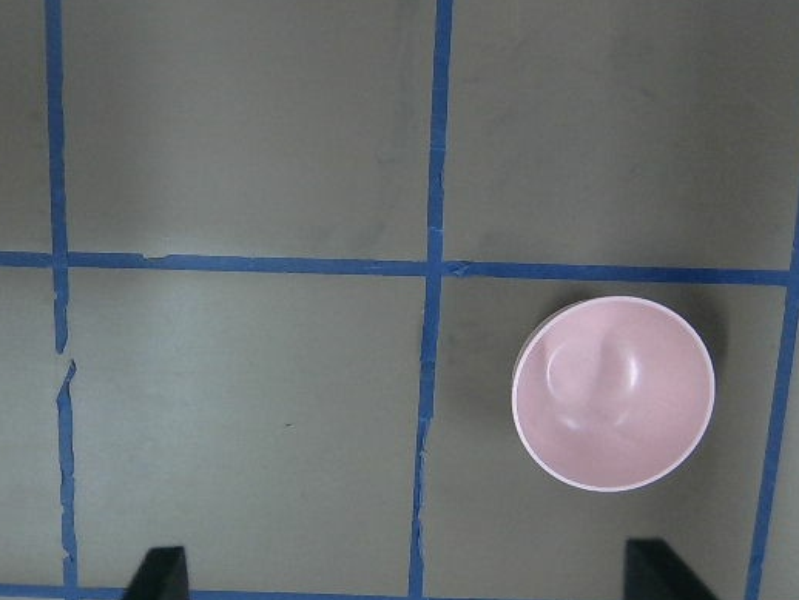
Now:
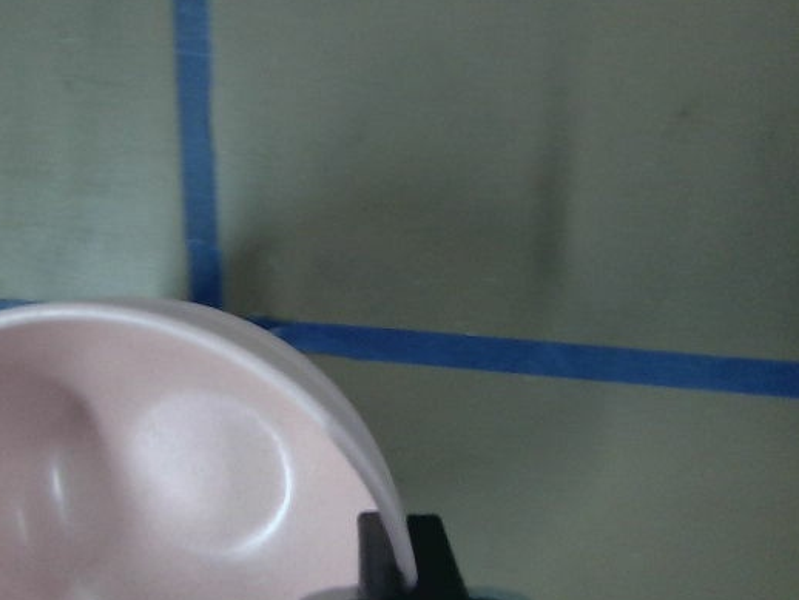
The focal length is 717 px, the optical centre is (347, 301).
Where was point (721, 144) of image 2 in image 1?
[643, 183]
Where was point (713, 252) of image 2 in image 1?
[643, 225]
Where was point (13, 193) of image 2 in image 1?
[343, 211]
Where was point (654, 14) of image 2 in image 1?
[616, 135]
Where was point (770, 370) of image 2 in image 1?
[668, 273]
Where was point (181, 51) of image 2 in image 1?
[428, 149]
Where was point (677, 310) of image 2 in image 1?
[631, 250]
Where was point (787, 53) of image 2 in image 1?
[664, 149]
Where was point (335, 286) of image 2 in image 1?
[490, 247]
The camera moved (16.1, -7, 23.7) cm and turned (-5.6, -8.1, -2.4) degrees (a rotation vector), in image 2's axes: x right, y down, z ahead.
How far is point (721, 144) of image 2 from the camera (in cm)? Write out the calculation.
Match in image 1: (643, 183)
Lens distortion: small
Without the rotation = (643, 183) rotated by (5.6, 8.1, 2.4) degrees = (785, 114)
Disparity in x = 785 - 721 = 64 px
Pixels from centre = 785 - 347 = 438 px
Depth = (focal length · move right - pixels from centre · move ahead) / disparity = (717 · 16.1 - 438 · 23.7) / 64 = (11543.7 - 10380.6) / 64 = 1163.1 / 64 = 18.2 cm
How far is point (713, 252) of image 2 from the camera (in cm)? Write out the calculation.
Match in image 1: (643, 225)
Lens distortion: small
Without the rotation = (643, 225) rotated by (5.6, 8.1, 2.4) degrees = (781, 161)
Disparity in y = 161 - 252 = -91 px
Pixels from centre = 161 - 301 = -140 px
Depth = (focal length · move down - pixels from centre · move ahead) / disparity = (717 · (-7) - (-140) · 23.7) / (-91) = (-5019 - (-3318)) / (-91) = -1701 / (-91) = 18.7 cm
